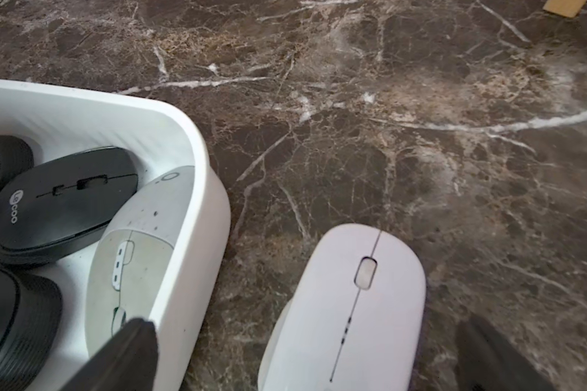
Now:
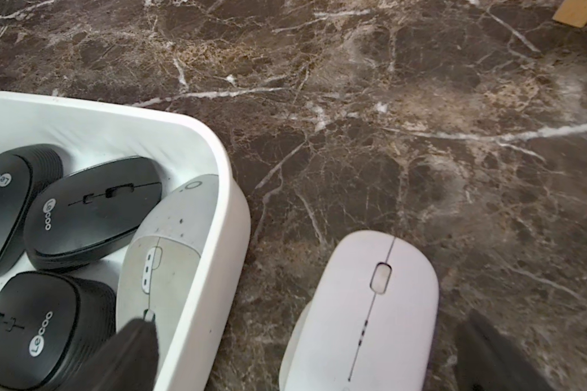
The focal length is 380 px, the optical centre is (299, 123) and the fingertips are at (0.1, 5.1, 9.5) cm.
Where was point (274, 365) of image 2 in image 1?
[252, 365]
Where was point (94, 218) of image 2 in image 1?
[64, 211]
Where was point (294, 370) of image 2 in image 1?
[274, 370]
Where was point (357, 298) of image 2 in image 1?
[340, 294]
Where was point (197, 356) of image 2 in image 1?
[171, 356]
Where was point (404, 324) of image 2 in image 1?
[390, 321]
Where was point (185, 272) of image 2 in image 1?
[157, 267]
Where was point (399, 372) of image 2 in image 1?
[384, 371]
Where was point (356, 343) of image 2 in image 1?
[339, 342]
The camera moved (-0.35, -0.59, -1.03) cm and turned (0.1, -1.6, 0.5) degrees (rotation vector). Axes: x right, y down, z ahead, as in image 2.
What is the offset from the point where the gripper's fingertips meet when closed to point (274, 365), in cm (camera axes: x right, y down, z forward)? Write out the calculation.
Match in image 1: (252, 365)
Lens distortion: small
Without the rotation = (252, 365) rotated by (-0.1, 1.6, -0.5) degrees = (265, 366)
Parallax in x = 265 − 274 = -9 px, too small to triangulate
Estimated depth ≈ 20.5 cm
Right of the camera ≈ -1.4 cm
Down from the camera ≈ 12.2 cm
Offset = (right, down, depth) − fingertips = (-1.4, 12.2, 20.5) − (0.1, 5.1, 9.5) = (-1.5, 7.1, 11.0) cm
Would closing now pinch that exact spot? no
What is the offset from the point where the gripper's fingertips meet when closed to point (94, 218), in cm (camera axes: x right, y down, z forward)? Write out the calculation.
Match in image 1: (64, 211)
Lens distortion: small
Without the rotation = (64, 211) rotated by (-0.1, 1.6, -0.5) degrees = (79, 212)
Parallax in x = 79 − 94 = -15 px
Pixels from centre = 79 − 299 = -220 px
Depth = (focal length × move right − pixels from centre × move ahead) / parallax = (380 × (-0.35) − (-220) × (-1.03)) / (-15) = (-133 − 226.6) / (-15) = -359.6 / (-15) = 24.0 cm
Right of the camera ≈ -13.0 cm
Down from the camera ≈ 5.6 cm
Offset = (right, down, depth) − fingertips = (-13.0, 5.6, 24.0) − (0.1, 5.1, 9.5) = (-13.1, 0.5, 14.5) cm
Would closing now pinch that exact spot? no
